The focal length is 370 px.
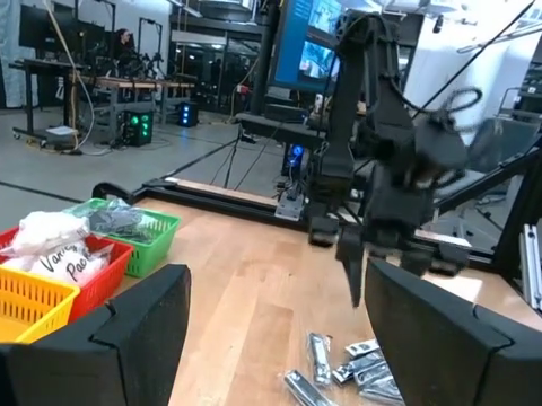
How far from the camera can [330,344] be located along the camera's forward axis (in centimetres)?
42.6

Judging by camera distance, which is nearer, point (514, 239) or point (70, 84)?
point (514, 239)

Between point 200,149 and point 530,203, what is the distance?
14.620 ft

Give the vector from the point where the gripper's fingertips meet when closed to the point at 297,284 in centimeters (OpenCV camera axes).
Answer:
(3.6, 10.0, 43.0)

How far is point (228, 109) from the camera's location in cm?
567.9

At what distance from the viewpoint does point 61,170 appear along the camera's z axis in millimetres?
3337

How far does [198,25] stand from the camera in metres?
5.293

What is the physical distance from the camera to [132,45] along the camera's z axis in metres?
5.014

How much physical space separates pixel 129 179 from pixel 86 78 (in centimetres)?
184.4

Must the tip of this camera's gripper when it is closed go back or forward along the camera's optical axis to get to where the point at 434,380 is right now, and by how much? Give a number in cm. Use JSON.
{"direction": "back", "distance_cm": 3.4}

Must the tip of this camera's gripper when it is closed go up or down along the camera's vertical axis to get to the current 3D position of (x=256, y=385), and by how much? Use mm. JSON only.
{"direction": "down", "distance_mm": 154}

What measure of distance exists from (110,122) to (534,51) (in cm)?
553.3

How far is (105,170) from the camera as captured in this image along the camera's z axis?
3.548 meters

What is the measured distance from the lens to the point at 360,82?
0.674 metres

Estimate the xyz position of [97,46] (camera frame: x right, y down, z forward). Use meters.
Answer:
(-2.183, -1.969, 4.438)

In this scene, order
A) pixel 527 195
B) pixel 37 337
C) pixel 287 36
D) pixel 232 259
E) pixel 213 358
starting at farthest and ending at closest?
pixel 287 36 > pixel 527 195 > pixel 232 259 > pixel 213 358 > pixel 37 337

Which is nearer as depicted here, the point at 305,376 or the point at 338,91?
the point at 305,376

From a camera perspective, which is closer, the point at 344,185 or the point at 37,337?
the point at 37,337

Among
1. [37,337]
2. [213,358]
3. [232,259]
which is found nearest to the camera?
[37,337]

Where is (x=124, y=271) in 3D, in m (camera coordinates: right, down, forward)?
(-0.196, 0.091, 0.474)

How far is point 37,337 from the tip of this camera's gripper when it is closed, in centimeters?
27.9

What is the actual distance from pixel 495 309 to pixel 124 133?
15.925 ft

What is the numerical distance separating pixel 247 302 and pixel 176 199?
366 mm

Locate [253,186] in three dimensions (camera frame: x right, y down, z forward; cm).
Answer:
(-18.1, -16.0, 361.3)

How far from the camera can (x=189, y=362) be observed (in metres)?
0.355

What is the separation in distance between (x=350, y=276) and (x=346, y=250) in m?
0.031

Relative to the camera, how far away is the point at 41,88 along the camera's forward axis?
4.833m
